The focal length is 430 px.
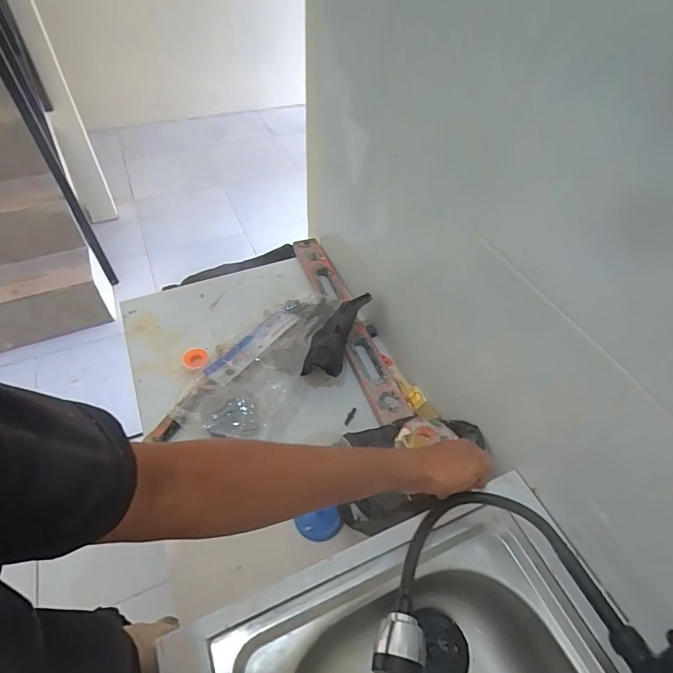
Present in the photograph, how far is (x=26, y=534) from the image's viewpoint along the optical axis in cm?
24.3

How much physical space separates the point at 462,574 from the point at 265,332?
538 millimetres

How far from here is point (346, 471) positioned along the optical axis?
16.75 inches

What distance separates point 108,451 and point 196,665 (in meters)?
0.297

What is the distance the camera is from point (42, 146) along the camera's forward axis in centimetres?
155.4

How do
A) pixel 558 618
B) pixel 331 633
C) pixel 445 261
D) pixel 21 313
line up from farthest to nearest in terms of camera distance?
pixel 21 313 → pixel 445 261 → pixel 331 633 → pixel 558 618

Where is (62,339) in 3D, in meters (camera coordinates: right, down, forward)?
(-1.109, 0.013, 1.729)

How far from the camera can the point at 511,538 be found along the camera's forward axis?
1.775 ft

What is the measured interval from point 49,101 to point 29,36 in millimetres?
219

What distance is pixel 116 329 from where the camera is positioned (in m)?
1.779

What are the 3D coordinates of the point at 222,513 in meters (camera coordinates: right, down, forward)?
(-0.101, 0.157, 0.378)

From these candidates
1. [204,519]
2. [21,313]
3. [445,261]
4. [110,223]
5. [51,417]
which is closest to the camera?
[51,417]

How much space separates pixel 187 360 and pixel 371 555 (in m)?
0.533

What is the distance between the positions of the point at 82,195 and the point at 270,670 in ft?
7.563

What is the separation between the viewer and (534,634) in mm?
515

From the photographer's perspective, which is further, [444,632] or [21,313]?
[21,313]

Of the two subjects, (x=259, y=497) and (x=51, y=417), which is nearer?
(x=51, y=417)

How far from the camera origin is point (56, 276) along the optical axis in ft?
5.483

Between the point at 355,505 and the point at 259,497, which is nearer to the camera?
the point at 259,497

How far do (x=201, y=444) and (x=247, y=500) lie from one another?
0.066m

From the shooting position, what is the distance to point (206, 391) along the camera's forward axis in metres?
0.765

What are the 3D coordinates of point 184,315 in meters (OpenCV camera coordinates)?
(-0.346, -0.048, 0.973)

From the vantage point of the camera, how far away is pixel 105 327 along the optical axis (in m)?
1.771
